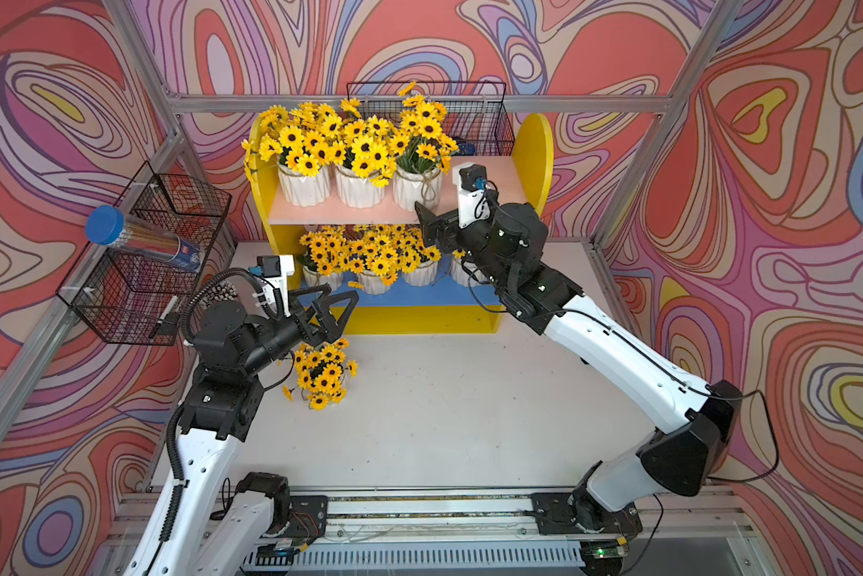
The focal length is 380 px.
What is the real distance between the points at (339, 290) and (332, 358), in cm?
18.4
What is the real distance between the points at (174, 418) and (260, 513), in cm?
24.0
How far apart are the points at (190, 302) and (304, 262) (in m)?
0.446
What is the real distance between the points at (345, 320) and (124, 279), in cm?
47.0
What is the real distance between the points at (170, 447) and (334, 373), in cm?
36.3
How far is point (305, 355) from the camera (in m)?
0.801
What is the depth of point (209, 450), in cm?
45.0
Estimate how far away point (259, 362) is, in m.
0.543
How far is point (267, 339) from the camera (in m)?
0.543
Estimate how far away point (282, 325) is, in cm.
56.2
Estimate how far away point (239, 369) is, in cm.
49.2
